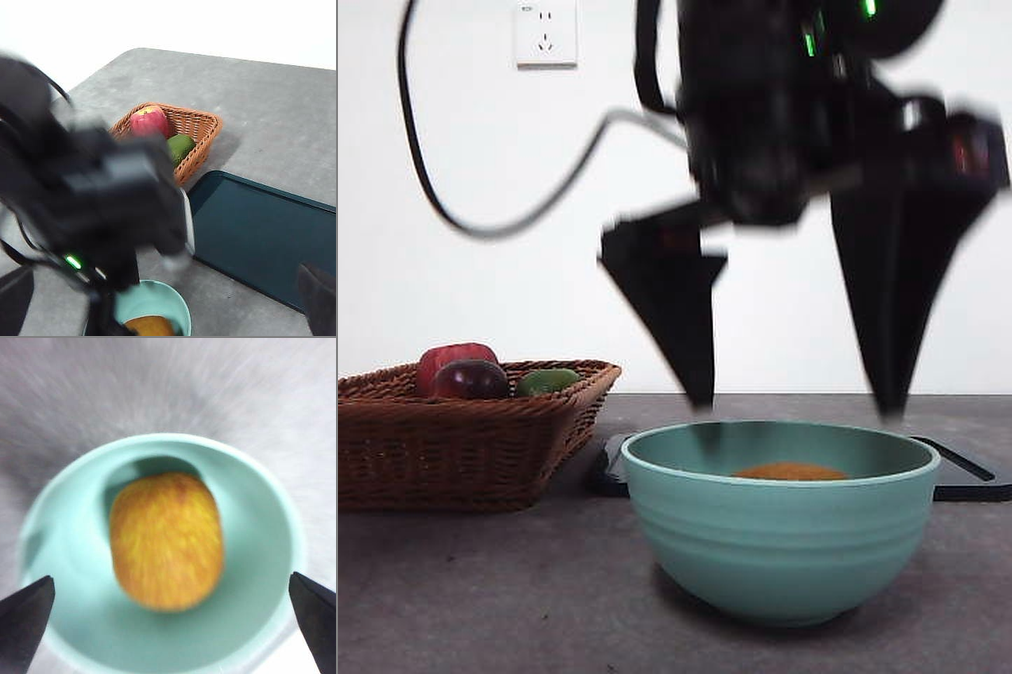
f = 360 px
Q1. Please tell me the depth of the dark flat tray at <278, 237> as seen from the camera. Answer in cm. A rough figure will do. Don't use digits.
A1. Forty-nine centimetres.

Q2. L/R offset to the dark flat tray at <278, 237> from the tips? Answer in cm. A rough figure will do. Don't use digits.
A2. Fifteen centimetres right.

